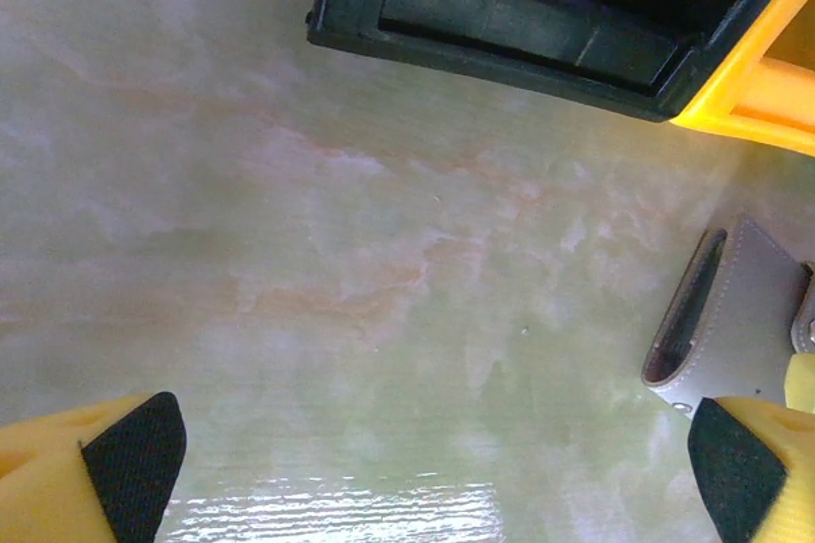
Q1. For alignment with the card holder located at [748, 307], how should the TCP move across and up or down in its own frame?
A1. Right 11.5 cm, then down 5.0 cm.

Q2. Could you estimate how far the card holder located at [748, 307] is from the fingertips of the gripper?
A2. Roughly 15.4 cm.

